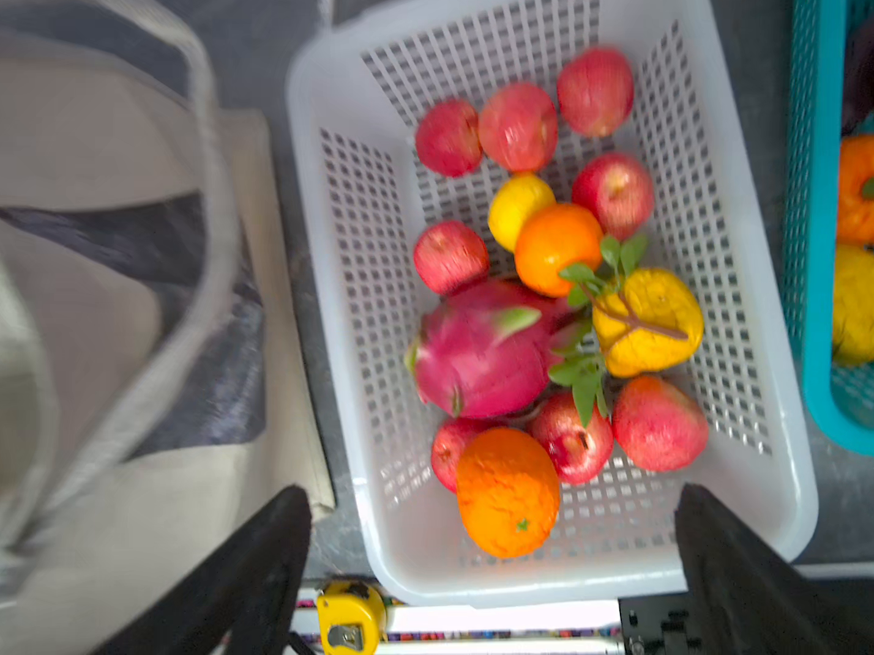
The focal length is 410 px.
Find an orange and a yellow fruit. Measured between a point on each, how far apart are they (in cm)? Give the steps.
Orange: pixel (508, 482), depth ≈ 23.8 cm
Yellow fruit: pixel (525, 194), depth ≈ 29.4 cm
Difference in the image plane ≈ 16.6 cm
Depth difference = 29.4 - 23.8 = 5.6 cm
Total distance = √(difference in the image plane² + depth difference²) = √(16.6² + 5.6²) = 17.5 cm
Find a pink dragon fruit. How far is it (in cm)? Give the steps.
Location: (480, 358)
Edges: (456, 417), (521, 286)
Span in the image = √((521 - 456)² + (417 - 286)²) = 146 px
True span ≈ 9.2 cm
Distance from the camera = focal length × true span / span in the image = 410 × 9.2 / 146 = 25.8 cm
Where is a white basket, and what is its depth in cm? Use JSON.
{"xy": [496, 26], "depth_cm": 27.4}
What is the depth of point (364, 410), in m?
0.27
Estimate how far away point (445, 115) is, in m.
0.30
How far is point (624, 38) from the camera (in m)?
0.29
